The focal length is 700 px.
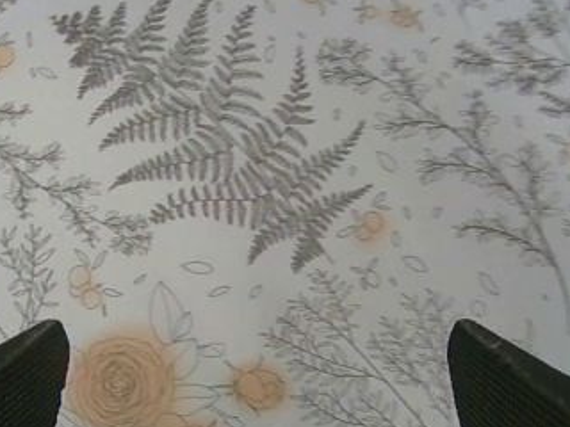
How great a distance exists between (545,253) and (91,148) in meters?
0.198

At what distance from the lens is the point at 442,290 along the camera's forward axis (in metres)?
0.292

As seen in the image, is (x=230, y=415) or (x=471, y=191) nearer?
(x=230, y=415)

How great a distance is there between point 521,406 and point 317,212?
192mm

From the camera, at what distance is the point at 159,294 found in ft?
0.947

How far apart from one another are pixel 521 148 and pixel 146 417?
194mm

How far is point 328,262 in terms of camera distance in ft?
0.963

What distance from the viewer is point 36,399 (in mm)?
127

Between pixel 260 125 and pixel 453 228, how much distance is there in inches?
3.66

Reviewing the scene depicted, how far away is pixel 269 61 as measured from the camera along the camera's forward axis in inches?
12.20

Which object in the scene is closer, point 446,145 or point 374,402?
point 374,402

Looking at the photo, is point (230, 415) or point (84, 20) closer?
point (230, 415)

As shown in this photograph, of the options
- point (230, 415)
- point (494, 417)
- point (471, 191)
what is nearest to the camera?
point (494, 417)

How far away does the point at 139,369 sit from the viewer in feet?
0.927

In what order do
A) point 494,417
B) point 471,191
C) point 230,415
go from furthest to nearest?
1. point 471,191
2. point 230,415
3. point 494,417

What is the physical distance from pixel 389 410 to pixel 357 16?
170mm

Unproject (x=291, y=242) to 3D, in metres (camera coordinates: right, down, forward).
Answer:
(0.002, 0.013, 0.295)

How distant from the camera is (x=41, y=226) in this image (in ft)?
0.960

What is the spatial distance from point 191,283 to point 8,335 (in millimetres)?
79

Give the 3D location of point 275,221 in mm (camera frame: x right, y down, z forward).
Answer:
(-4, 4, 296)

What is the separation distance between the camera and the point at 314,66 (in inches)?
12.21

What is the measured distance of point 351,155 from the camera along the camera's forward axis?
30.3cm

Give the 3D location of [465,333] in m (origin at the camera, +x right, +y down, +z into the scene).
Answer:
(0.037, 0.025, 0.143)
